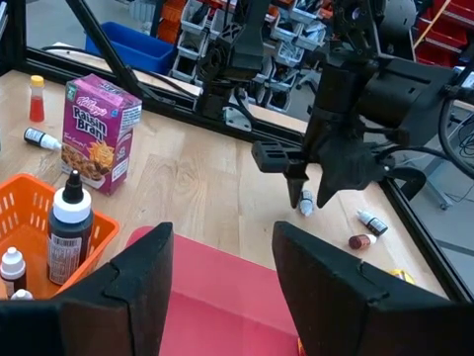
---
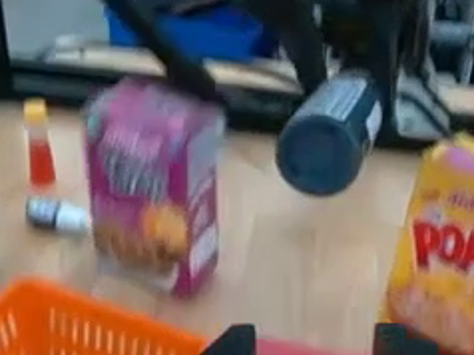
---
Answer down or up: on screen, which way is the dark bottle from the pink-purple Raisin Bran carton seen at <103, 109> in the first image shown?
Down.
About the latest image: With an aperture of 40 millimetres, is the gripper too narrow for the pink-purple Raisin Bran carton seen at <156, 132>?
Yes.
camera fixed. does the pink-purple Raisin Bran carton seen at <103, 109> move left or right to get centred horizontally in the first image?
Right.
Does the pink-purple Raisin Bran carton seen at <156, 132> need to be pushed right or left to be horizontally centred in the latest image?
Right.
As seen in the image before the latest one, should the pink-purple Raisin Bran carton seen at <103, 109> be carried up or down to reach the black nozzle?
Down.
